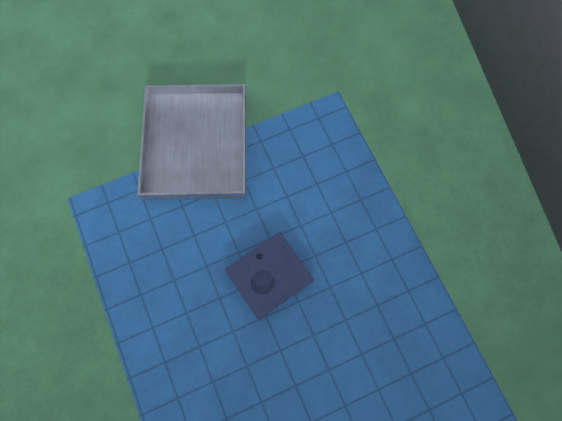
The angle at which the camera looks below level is 73°.
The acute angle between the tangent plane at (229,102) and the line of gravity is 90°.
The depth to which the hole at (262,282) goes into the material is 6mm.
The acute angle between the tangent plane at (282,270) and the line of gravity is 90°.
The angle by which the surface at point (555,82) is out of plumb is 0°.
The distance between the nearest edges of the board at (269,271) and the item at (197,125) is 66mm.
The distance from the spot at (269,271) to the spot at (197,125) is 229mm.
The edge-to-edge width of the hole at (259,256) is 8mm.
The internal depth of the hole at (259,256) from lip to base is 5mm.
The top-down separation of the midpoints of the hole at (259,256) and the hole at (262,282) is 32mm.
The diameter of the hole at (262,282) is 30mm.
